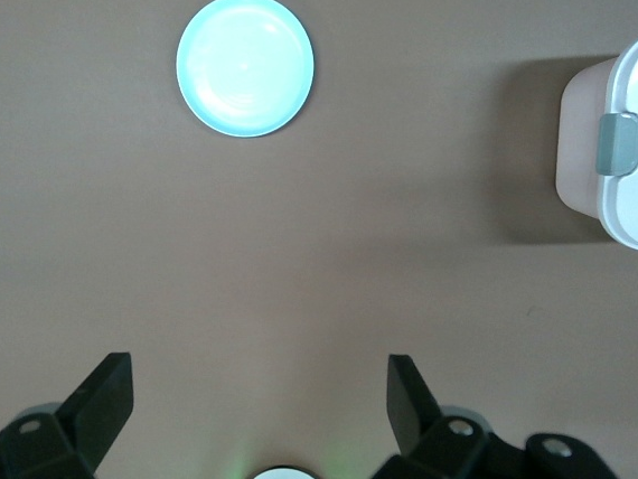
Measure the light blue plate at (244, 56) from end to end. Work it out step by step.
Real size ≈ 18.4 cm
Opposite edges: (195, 15), (294, 114)
Apparent size = √((294 − 195)² + (114 − 15)²) = 140 px
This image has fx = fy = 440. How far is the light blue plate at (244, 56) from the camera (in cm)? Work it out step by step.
Depth = focal length × real size ÷ apparent size = 440 × 18.4 ÷ 140 = 57.8 cm
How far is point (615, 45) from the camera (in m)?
0.577
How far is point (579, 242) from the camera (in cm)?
62.7
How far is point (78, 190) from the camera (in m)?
0.639
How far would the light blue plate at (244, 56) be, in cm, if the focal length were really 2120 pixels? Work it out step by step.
Depth = focal length × real size ÷ apparent size = 2120 × 18.4 ÷ 140 = 278.6 cm
